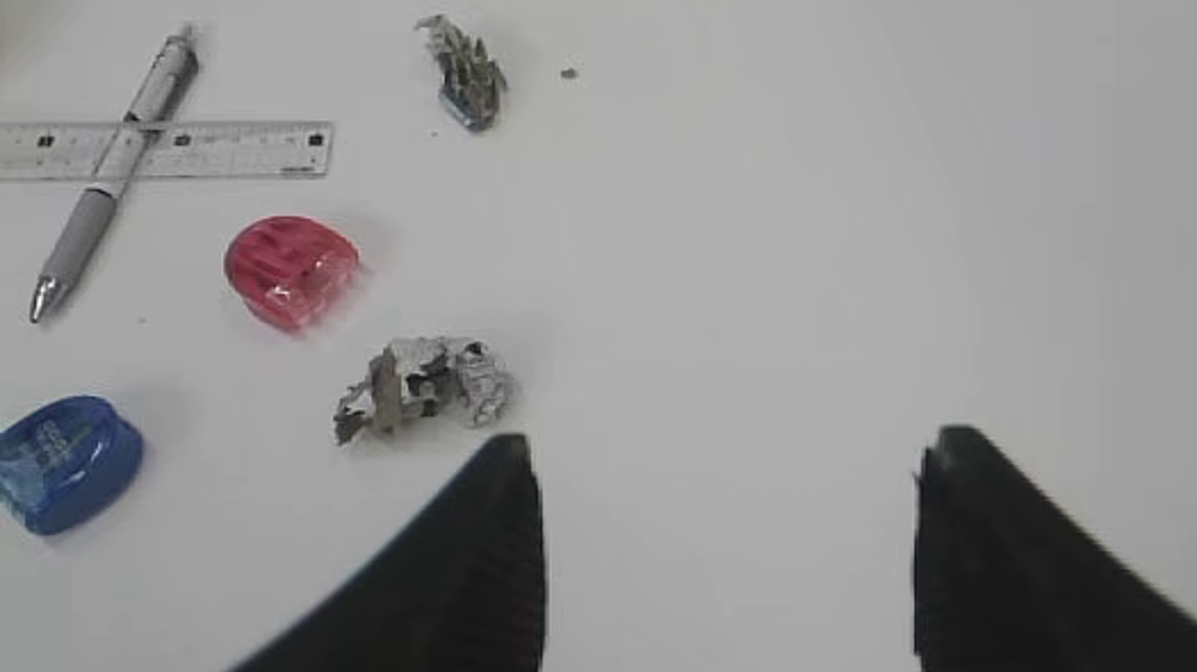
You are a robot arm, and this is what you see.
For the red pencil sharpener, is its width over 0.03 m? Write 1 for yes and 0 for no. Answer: 1
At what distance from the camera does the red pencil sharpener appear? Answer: Around 0.40 m
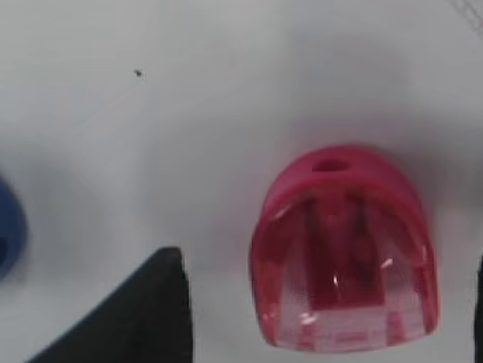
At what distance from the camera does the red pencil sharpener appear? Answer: Around 0.13 m
